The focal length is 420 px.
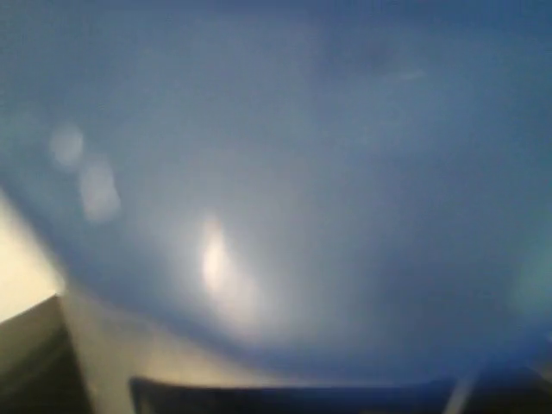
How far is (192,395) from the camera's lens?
5.1 centimetres
